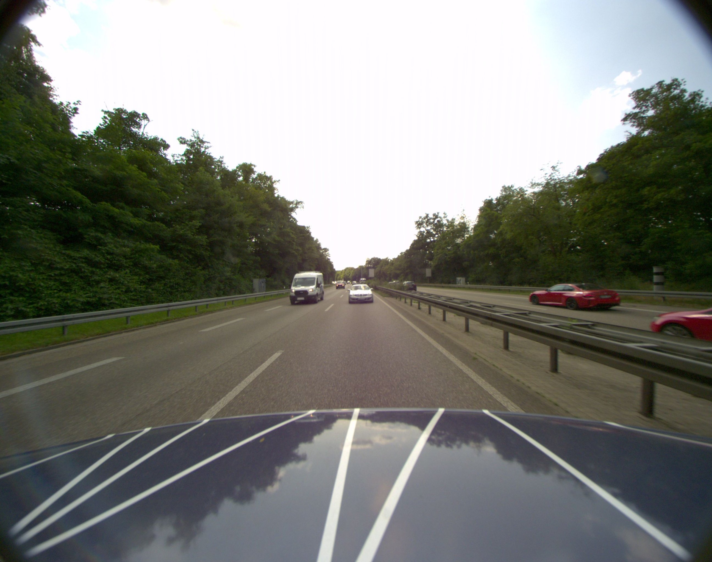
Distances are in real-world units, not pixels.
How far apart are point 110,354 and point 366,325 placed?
24.2ft

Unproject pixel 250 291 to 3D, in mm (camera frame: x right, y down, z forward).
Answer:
(-10968, 790, 25588)

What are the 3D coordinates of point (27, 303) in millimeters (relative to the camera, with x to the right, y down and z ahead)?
(-11404, 669, 8634)

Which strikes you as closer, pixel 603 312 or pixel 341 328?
pixel 341 328

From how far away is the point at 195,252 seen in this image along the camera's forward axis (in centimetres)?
1684

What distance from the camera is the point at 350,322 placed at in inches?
398

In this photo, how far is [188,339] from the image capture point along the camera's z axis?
8.00 m

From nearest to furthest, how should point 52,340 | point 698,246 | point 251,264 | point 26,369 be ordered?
point 26,369
point 52,340
point 698,246
point 251,264

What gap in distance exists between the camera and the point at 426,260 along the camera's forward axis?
66186mm

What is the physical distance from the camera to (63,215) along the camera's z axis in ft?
35.9

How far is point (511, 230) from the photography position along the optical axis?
25.7m

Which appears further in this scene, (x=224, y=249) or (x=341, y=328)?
(x=224, y=249)

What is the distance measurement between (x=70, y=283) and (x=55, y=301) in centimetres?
103

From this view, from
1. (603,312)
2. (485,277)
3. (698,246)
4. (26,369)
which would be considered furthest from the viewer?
(485,277)

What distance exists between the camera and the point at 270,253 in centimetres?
3485

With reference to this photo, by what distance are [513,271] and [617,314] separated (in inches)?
919

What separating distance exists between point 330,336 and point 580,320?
10.9m

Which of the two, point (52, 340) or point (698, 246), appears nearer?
point (52, 340)

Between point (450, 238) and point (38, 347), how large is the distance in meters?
50.0

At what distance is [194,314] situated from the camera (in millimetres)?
13323

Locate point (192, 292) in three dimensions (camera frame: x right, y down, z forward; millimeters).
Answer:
(-11067, 604, 16785)

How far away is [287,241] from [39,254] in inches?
970

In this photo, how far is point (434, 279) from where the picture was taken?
64.0 m
